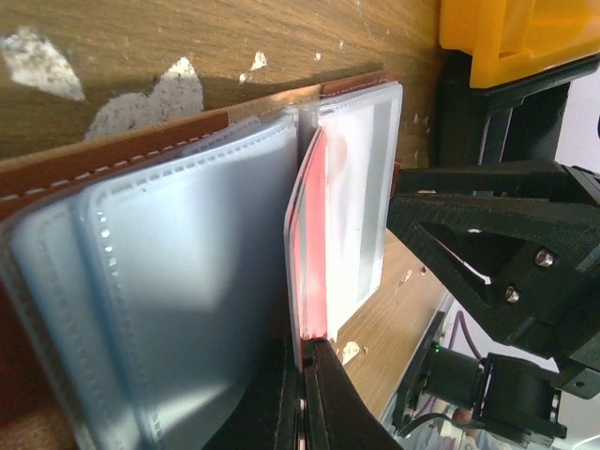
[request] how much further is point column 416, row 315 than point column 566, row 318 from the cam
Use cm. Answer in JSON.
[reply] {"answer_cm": 22.4}
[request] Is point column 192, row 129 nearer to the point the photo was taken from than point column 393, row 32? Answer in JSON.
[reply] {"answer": true}
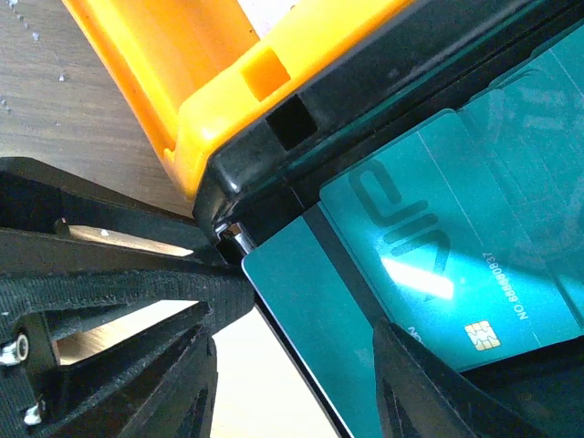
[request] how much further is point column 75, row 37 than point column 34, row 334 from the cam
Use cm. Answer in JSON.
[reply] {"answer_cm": 6.8}
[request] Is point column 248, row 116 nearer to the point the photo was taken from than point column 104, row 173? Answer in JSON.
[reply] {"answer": true}
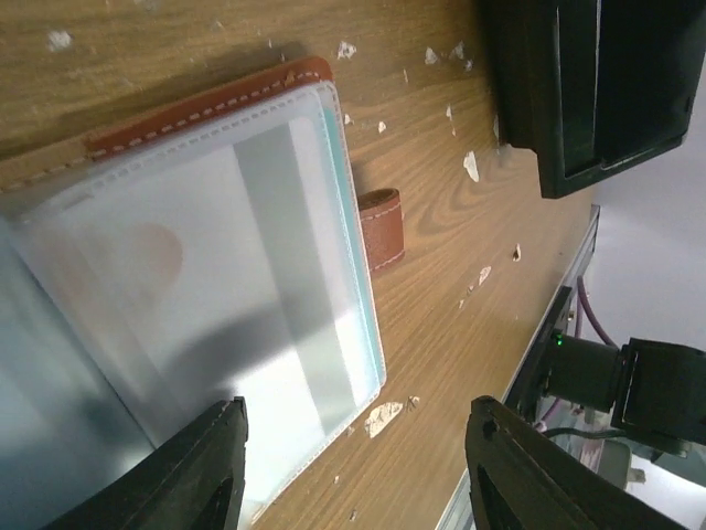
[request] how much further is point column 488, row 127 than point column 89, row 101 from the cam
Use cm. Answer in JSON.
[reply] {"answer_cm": 14.1}
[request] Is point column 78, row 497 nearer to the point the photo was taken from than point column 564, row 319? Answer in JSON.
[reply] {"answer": true}
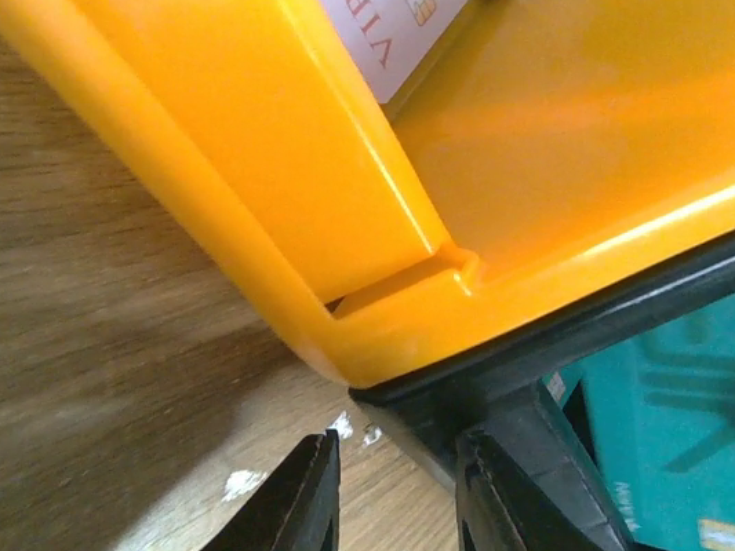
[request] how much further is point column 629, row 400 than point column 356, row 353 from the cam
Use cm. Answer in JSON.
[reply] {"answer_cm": 4.4}
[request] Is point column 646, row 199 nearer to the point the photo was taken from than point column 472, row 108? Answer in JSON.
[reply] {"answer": true}
